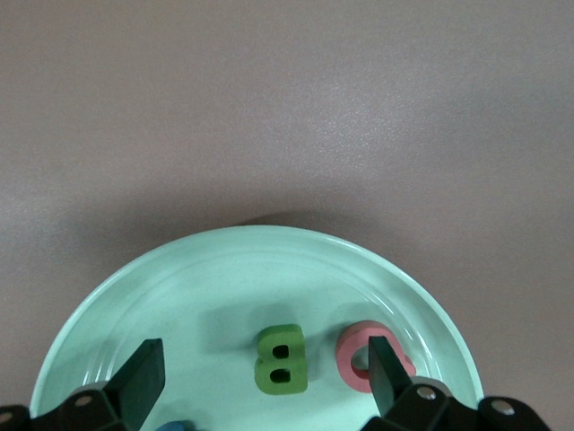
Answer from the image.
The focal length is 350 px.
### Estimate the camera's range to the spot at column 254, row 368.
17.0 centimeters.

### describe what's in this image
A mint green plate holds a green letter B, a pink ring-shaped piece and a partly visible blue item, with black gripper fingers at the bottom corners.

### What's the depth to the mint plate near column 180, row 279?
16.0 centimeters.

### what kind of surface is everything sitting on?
It's a plain, smooth grayish-brown surface with a slight sheen.

